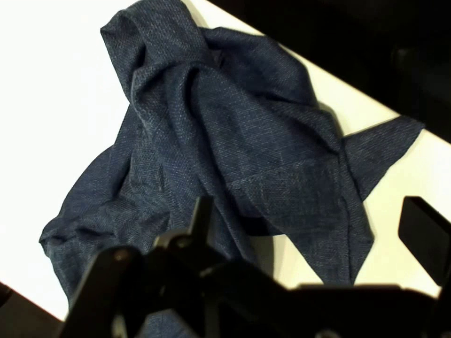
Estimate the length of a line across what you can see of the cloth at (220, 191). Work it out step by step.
Physical span ~ 45.1 cm
Edge pixels: (112, 145), (367, 254)
Span in pixels = sqrt((367 - 112)**2 + (254 - 145)**2) = 277 px
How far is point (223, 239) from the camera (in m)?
0.507
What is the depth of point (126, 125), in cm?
55.8
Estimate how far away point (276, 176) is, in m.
0.459
